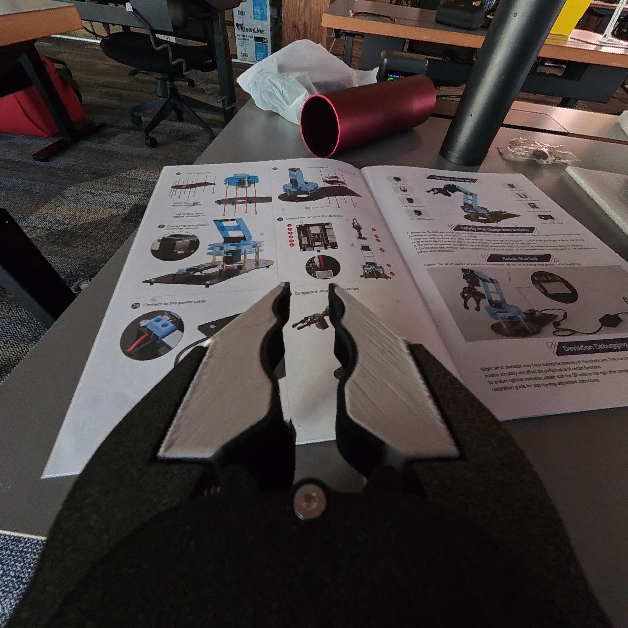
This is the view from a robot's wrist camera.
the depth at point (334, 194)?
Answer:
That's 27.4 cm.
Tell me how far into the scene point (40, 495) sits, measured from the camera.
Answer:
Somewhere near 11.9 cm.
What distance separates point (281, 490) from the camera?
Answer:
Close to 12.7 cm.
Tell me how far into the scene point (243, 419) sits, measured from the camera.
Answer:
Point (243, 419) sits about 7.0 cm away.
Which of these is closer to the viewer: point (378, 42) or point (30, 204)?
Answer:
I'd say point (378, 42).
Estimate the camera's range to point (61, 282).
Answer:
Around 66.6 cm.
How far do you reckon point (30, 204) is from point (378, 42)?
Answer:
Looks like 166.9 cm.
